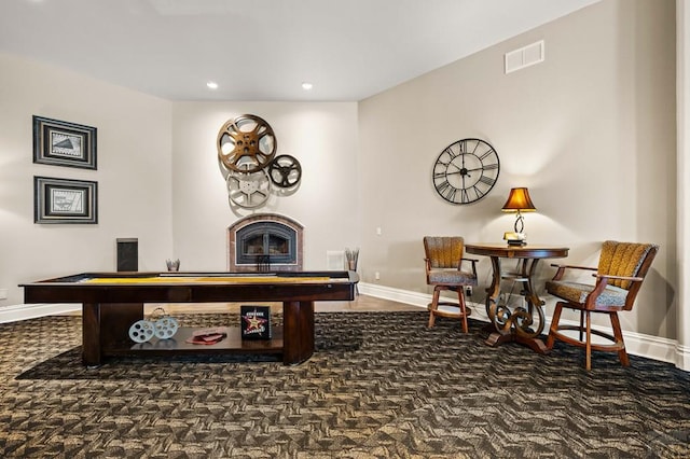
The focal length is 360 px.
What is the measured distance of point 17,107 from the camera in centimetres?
439

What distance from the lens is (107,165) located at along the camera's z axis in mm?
5227

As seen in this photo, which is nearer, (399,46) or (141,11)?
(141,11)

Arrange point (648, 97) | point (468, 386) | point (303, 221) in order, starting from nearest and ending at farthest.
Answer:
point (468, 386), point (648, 97), point (303, 221)

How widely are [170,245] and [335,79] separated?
12.4 feet

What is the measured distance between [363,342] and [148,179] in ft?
14.5

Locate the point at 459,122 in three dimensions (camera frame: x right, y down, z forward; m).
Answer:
(1.48, -1.38, 4.62)

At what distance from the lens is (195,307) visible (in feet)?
16.4

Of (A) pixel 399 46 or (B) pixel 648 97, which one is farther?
(A) pixel 399 46

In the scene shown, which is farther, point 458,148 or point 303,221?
point 303,221

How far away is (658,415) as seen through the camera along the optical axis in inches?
83.1

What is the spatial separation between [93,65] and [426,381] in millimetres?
5398

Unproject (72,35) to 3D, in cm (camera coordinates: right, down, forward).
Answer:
(-295, -211, 389)

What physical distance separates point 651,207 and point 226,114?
18.7 ft

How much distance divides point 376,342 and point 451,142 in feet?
9.16

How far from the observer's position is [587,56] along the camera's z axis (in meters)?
3.48

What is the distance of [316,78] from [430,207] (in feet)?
7.94

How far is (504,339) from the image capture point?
3.36 m

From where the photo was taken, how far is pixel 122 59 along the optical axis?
4484 millimetres

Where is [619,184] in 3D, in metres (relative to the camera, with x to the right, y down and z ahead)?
(2.51, -0.41, 3.28)

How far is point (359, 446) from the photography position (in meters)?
1.82

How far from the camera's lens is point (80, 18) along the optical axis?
3.59 metres

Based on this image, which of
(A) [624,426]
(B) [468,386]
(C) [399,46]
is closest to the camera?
(A) [624,426]
